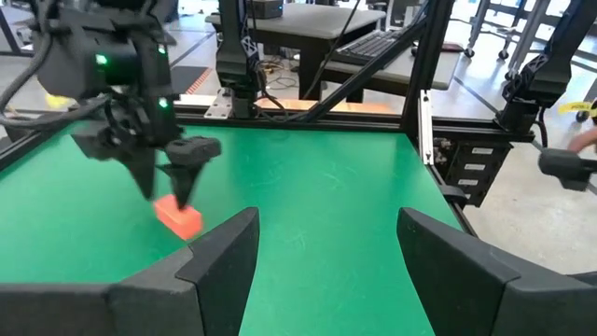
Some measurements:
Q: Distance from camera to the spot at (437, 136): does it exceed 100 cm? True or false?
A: False
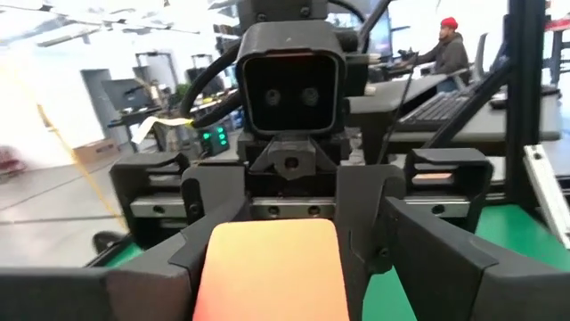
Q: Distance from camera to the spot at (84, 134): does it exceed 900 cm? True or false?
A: False
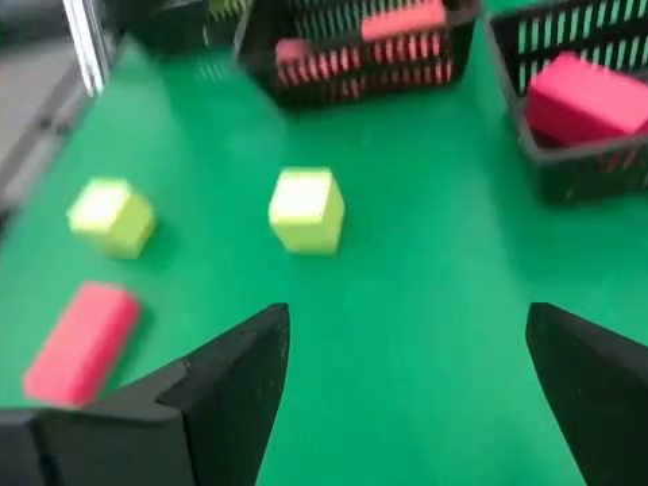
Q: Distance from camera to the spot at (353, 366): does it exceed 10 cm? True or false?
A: True
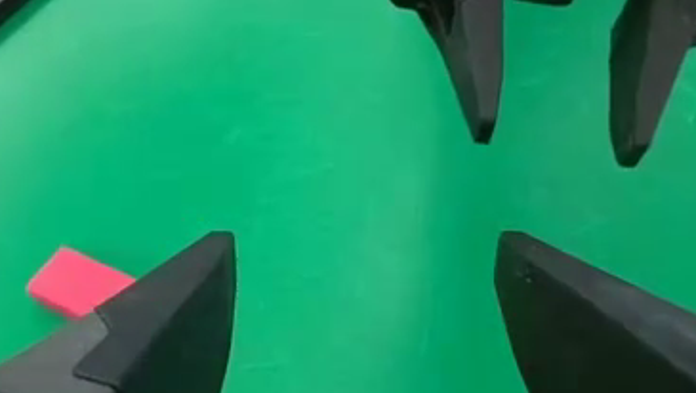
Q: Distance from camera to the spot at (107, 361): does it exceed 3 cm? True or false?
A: True
